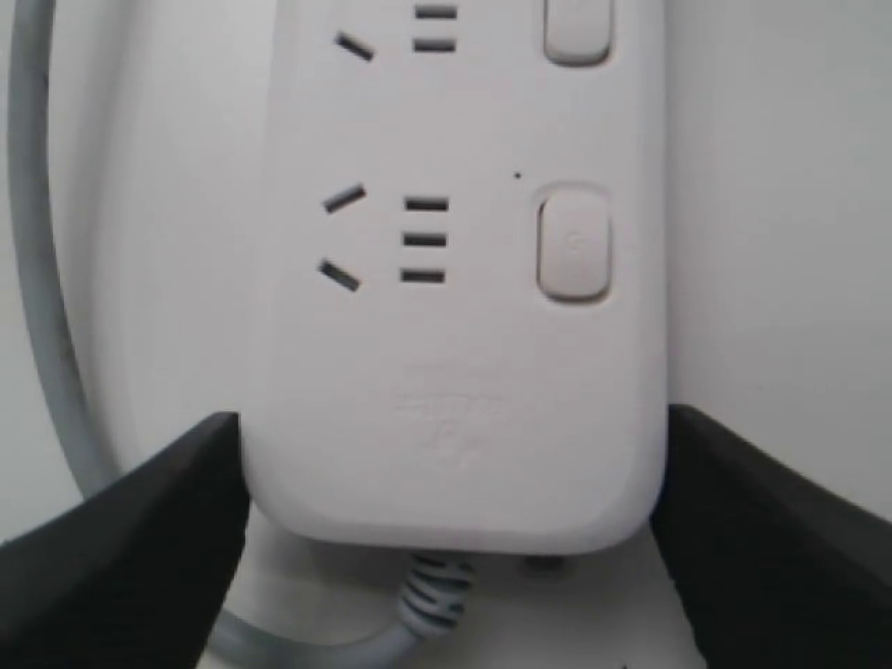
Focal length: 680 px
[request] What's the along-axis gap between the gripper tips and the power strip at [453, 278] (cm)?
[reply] 0.6 cm
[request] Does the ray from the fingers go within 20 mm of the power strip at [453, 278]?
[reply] no
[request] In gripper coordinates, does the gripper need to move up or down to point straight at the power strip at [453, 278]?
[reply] up
